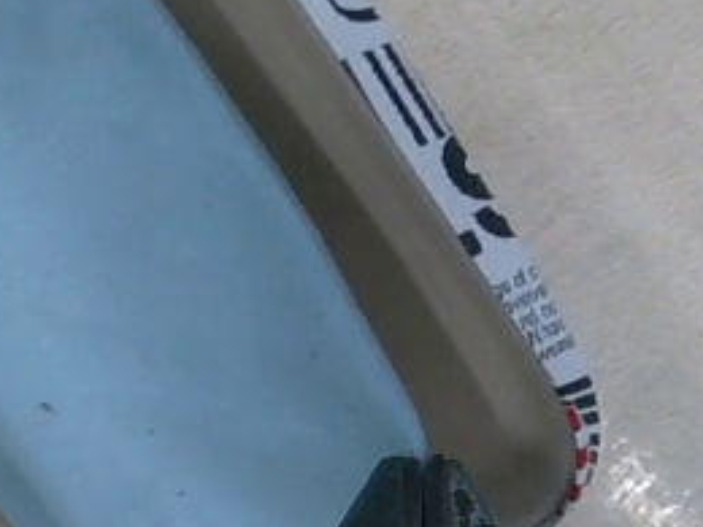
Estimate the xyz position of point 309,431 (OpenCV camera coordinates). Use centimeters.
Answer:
(-0.6, 2.4, 15.2)

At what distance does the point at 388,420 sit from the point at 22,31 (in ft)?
0.241

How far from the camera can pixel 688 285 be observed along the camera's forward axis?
0.186 meters

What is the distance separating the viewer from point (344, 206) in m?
0.155

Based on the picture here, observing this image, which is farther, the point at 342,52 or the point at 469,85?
the point at 469,85

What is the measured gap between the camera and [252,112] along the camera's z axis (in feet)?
0.526

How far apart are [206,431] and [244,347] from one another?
0.046 ft

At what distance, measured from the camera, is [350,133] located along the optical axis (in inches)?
5.99

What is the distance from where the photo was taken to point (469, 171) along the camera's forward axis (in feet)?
0.457

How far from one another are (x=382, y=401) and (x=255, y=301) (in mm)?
23

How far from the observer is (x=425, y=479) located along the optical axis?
131 mm

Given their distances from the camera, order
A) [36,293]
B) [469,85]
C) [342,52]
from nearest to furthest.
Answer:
1. [342,52]
2. [36,293]
3. [469,85]

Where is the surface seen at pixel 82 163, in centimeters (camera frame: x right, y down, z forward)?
(-3.8, -1.4, 15.6)

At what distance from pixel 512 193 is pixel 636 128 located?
0.081 feet

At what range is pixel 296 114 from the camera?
0.514ft

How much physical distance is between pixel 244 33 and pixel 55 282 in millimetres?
45

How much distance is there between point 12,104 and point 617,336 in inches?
4.17

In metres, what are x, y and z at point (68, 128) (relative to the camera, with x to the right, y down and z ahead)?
(-0.039, -0.019, 0.155)

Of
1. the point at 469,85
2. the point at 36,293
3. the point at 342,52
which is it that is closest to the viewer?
the point at 342,52

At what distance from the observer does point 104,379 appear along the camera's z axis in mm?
160

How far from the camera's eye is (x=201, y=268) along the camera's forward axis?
15.4cm

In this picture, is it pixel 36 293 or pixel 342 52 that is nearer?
pixel 342 52
